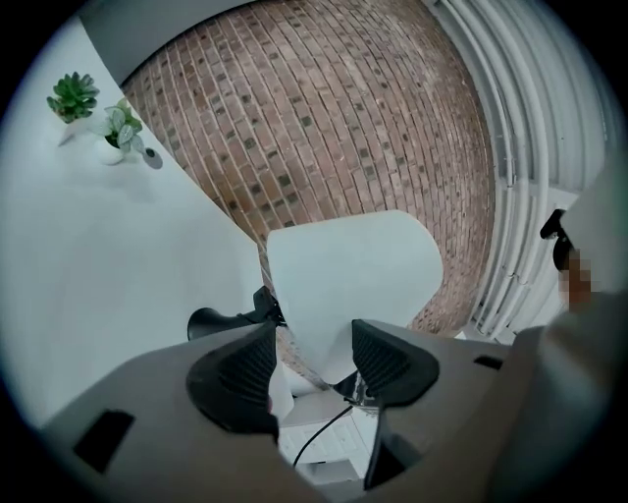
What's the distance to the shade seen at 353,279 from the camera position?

~10 cm.

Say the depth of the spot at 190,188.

~31 cm.

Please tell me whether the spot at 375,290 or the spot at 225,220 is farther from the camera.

The spot at 225,220.

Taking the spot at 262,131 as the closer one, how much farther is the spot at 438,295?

~54 cm.

